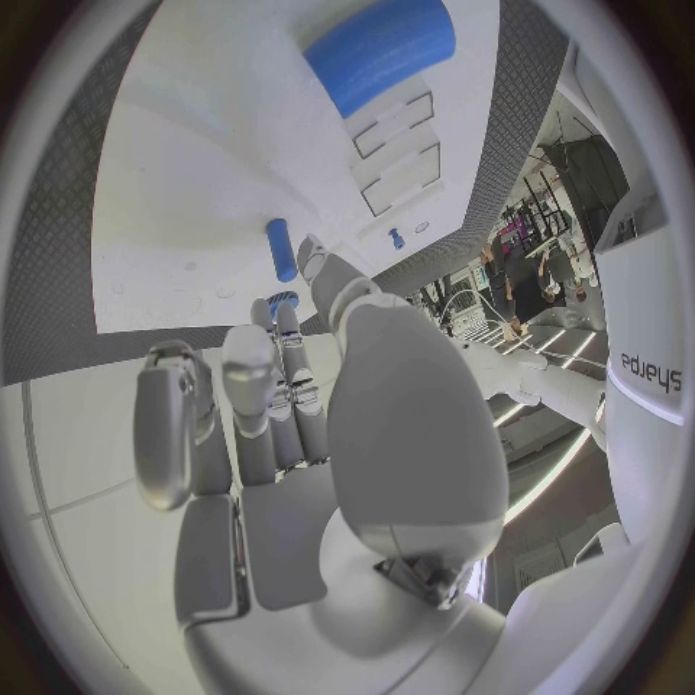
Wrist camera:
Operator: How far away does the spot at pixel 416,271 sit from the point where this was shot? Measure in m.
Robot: 0.451 m
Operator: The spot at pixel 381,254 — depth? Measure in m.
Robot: 0.280 m
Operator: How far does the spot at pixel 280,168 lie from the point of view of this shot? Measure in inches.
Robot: 4.2 in
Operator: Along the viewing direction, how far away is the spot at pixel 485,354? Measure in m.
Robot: 0.375 m
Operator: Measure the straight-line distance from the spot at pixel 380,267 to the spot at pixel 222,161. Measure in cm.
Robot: 28.7 cm
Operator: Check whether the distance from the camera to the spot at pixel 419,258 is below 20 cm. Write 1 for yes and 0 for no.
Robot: 0
